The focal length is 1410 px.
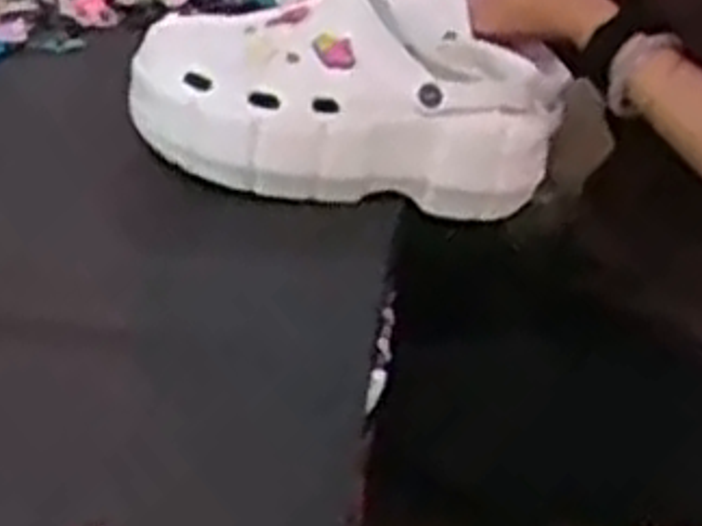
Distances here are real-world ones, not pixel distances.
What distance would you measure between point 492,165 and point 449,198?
37mm

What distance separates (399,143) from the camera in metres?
0.912

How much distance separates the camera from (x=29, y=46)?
1155mm

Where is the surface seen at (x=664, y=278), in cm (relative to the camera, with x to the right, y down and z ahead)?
(23.2, 1.1, 106.6)

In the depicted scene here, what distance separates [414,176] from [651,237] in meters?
0.226

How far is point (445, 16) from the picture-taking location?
1.083m

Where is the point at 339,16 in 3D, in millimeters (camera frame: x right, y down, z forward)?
(-8, -159, 912)

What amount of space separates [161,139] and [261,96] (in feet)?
0.232

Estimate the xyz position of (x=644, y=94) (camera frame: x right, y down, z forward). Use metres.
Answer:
(0.215, -0.124, 1.055)

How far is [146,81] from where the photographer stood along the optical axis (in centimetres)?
89.7

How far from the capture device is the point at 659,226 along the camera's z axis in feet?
3.464

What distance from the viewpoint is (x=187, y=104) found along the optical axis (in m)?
0.872

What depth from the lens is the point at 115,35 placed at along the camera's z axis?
1.202 m

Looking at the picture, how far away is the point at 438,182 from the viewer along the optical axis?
92.9cm

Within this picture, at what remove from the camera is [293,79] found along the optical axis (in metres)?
0.891
